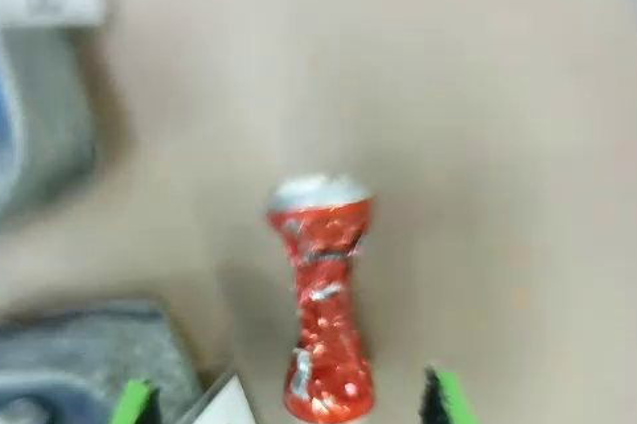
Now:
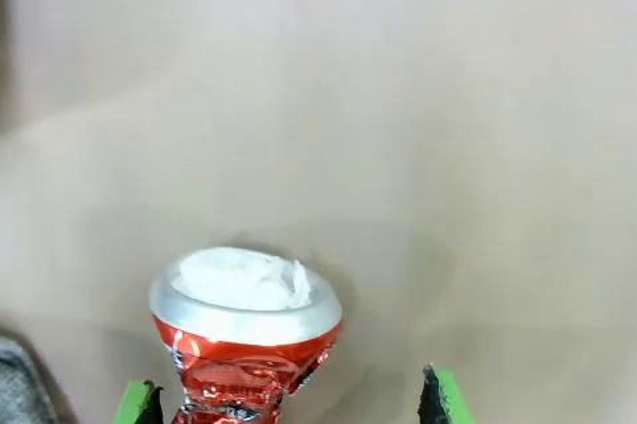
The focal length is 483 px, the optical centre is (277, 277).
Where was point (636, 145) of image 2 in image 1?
[512, 66]
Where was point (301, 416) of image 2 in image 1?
[364, 293]
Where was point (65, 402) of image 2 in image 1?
[195, 341]
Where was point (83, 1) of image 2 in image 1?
[173, 59]
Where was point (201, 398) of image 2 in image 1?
[313, 249]
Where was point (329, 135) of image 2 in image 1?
[339, 107]
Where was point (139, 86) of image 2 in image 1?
[221, 103]
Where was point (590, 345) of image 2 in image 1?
[529, 193]
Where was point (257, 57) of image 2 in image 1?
[289, 73]
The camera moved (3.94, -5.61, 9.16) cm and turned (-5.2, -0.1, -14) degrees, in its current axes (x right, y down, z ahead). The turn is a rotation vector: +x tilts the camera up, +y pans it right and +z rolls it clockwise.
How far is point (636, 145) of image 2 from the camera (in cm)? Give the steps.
Same point in image 1: (512, 66)
Lens distortion: too large to triangulate
Estimated depth ≈ 11.4 cm
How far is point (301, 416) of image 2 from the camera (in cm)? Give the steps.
Same point in image 1: (364, 293)
Lens distortion: small
With the camera's turn undone = (364, 293) rotated by (5.2, 0.1, 14) degrees = (364, 270)
Disparity in y = 270 - 416 = -146 px
Pixels from centre = 270 - 277 = -7 px
Depth = (focal length × move down - pixels from centre × move ahead) / disparity = (483 × (-5.61) - (-7) × 9.16) / (-146) = (-2709.63 - (-64.12)) / (-146) = -2645.51 / (-146) = 18.1 cm
